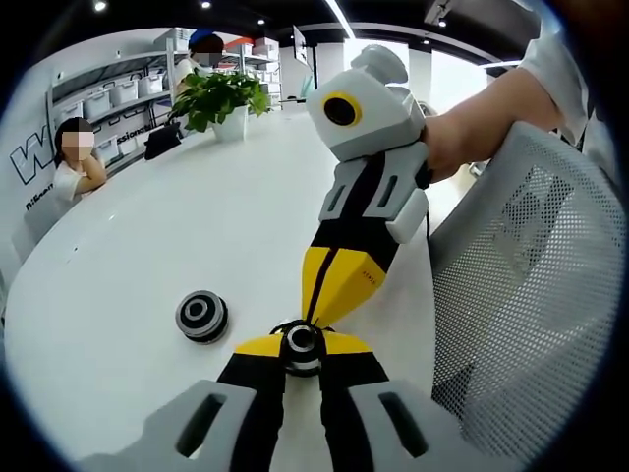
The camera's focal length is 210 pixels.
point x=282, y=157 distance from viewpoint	45.1 cm
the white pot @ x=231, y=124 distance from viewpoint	63.6 cm
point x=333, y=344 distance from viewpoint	9.4 cm
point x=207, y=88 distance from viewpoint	52.2 cm
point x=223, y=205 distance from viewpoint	29.3 cm
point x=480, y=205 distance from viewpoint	16.5 cm
